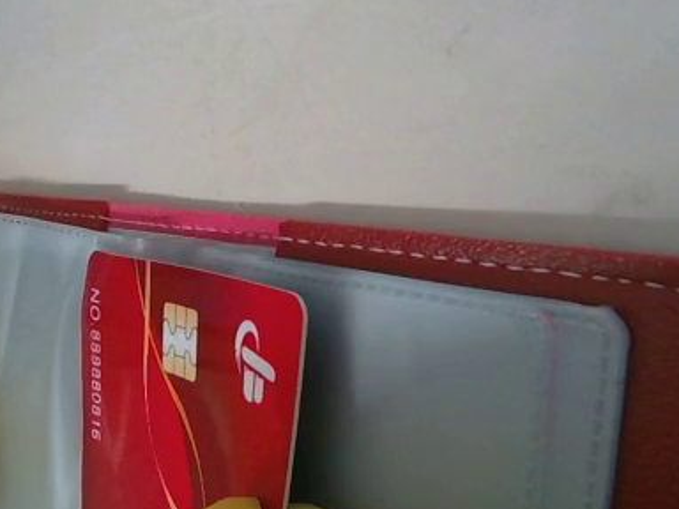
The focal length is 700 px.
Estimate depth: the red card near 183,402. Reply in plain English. The depth of the red card near 183,402 is 102 millimetres.
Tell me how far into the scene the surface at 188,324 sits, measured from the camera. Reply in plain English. The picture puts the surface at 188,324 at a depth of 101 millimetres.
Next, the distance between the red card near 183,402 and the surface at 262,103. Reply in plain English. Between the red card near 183,402 and the surface at 262,103, the distance is 47 millimetres.
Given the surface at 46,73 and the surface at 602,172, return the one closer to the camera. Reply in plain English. Of the surface at 46,73 and the surface at 602,172, the lower depth value goes to the surface at 602,172.
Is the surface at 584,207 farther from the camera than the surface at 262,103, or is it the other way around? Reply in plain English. Between the surface at 584,207 and the surface at 262,103, the greater distance from the camera belongs to the surface at 262,103.
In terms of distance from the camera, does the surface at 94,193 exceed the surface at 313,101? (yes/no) yes
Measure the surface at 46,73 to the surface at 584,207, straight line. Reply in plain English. In the real scene, the surface at 46,73 and the surface at 584,207 are separated by 115 millimetres, point to point.
